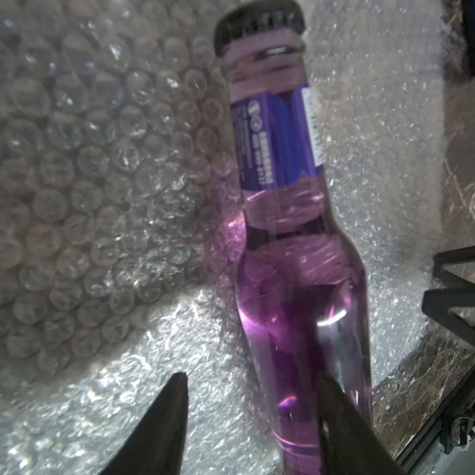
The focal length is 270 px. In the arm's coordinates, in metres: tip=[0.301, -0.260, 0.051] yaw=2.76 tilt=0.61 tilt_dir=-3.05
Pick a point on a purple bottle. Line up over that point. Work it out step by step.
Purple bottle: at (297, 350)
Going straight down, the gripper lands at: (207, 334)
Error right in the image ≈ 0.012 m
Error up in the image ≈ 0.017 m, after correcting for the viewing angle (in raw pixels, the point is below the landing spot)
Image right, in the arm's axes = (cos(yaw), sin(yaw)) = (cos(2.76), sin(2.76)) = (-0.928, 0.372)
Image up, in the arm's axes = (-sin(yaw), cos(yaw)) = (-0.372, -0.928)
Move = error right × image right + error up × image up = 0.012 × (-0.928, 0.372) + 0.017 × (-0.372, -0.928) = (-0.017, -0.011) m
Target = tip + move = (0.301, -0.260) + (-0.017, -0.011) = (0.284, -0.271) m
Length of the move = √((-0.017)² + (-0.011)²) = 0.02025 m
Lined up before moving (within 0.02 m)? 0.02025 ≥ 0.02, so no
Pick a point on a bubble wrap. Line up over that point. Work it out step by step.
Bubble wrap: at (59, 221)
Going straight down, the gripper lands at: (207, 334)
Error right in the image ≈ -0.051 m
Error up in the image ≈ 0.056 m
Image right, in the arm's axes = (cos(yaw), sin(yaw)) = (cos(2.76), sin(2.76)) = (-0.928, 0.372)
Image up, in the arm's axes = (-sin(yaw), cos(yaw)) = (-0.372, -0.928)
Move = error right × image right + error up × image up = -0.051 × (-0.928, 0.372) + 0.056 × (-0.372, -0.928) = (0.026, -0.071) m
Target = tip + move = (0.301, -0.260) + (0.026, -0.071) = (0.327, -0.331) m
Length of the move = √(0.026² + (-0.071)²) = 0.076 m
Lined up before moving (within 0.02 m)? 0.076 ≥ 0.02, so no
